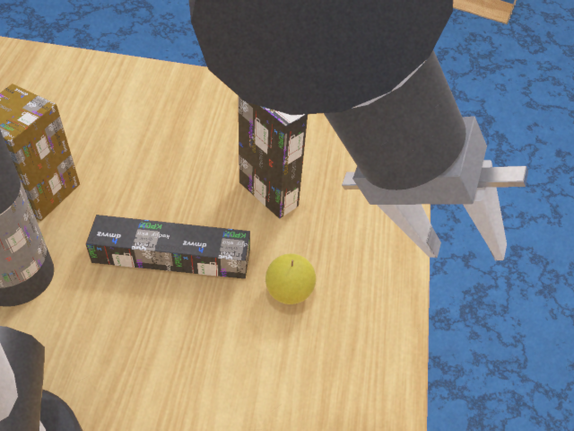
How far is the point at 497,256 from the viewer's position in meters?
0.464

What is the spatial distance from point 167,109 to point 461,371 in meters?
1.090

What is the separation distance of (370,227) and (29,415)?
1.590 ft

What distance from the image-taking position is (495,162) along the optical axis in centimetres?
217.2

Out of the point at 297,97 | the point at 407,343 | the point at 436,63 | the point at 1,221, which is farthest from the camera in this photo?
the point at 407,343

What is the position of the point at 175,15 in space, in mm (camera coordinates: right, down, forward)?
(-432, -774, 2577)

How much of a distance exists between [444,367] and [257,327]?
3.440 feet

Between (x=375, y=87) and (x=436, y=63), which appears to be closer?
(x=375, y=87)

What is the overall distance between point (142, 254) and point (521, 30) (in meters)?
2.314

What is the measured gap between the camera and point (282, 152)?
78.5 centimetres

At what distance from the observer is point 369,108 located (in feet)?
1.103

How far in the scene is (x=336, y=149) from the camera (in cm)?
97.1

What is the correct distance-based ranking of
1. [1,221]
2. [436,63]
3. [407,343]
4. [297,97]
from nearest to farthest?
[297,97] → [436,63] → [1,221] → [407,343]

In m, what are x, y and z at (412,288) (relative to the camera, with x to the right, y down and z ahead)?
(0.158, 0.092, 0.824)

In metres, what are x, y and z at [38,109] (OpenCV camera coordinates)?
(-0.290, -0.124, 0.784)

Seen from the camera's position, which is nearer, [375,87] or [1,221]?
[375,87]

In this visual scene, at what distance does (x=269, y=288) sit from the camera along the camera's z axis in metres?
0.777

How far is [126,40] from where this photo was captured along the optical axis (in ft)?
8.082

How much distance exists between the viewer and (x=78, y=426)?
66.6 centimetres

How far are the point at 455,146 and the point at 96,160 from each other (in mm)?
667

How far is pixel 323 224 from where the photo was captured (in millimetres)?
881

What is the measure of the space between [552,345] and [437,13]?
5.483ft
